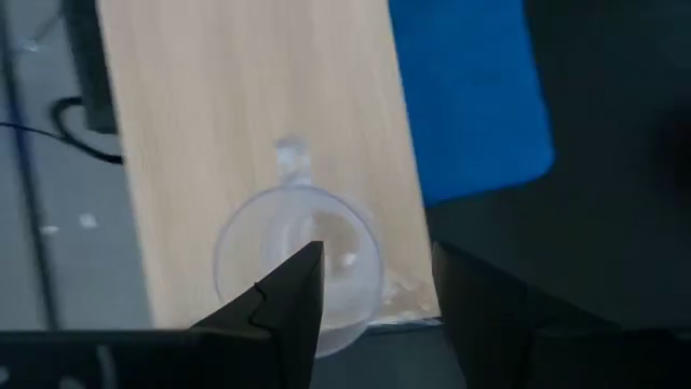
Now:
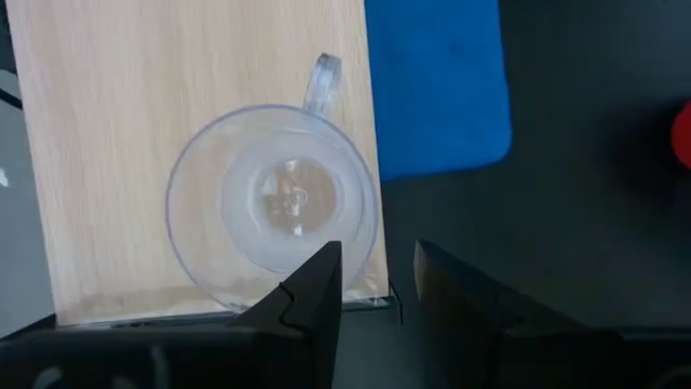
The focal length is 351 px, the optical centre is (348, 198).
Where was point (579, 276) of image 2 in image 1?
[643, 288]
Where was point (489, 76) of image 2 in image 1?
[525, 94]
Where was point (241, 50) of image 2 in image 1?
[294, 105]
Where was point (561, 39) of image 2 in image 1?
[598, 50]
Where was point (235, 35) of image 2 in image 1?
[289, 92]
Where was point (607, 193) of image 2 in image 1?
[666, 201]
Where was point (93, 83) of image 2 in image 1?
[178, 144]
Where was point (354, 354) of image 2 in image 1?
[411, 373]
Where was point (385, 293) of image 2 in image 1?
[437, 313]
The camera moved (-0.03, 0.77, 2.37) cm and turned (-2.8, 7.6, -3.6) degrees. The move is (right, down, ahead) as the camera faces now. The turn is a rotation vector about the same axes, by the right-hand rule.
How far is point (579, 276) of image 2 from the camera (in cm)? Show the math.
Same point in image 1: (643, 288)
Lens distortion: small
Corrected for the turn = (643, 288) rotated by (2.8, -7.6, 3.6) degrees = (564, 278)
Parallax in x = 564 − 579 = -15 px
Pixels from centre = 564 − 348 = 216 px
Depth = (focal length × move right − pixels from centre × move ahead) ÷ parallax = (351 × (-0.03) − 216 × 2.37) ÷ (-15) = (-10.53 − 511.92) ÷ (-15) = -522.45 ÷ (-15) = 34.8 cm
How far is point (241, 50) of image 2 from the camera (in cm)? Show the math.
Same point in image 1: (294, 105)
Lens distortion: small
Corrected for the turn = (294, 105) rotated by (2.8, -7.6, 3.6) degrees = (251, 78)
Parallax in y = 78 − 50 = 28 px
Pixels from centre = 78 − 198 = -120 px
Depth = (focal length × move down − pixels from centre × move ahead) ÷ parallax = (351 × 0.77 − (-120) × 2.37) ÷ 28 = (270.27 − (-284.4)) ÷ 28 = 554.67 ÷ 28 = 19.8 cm
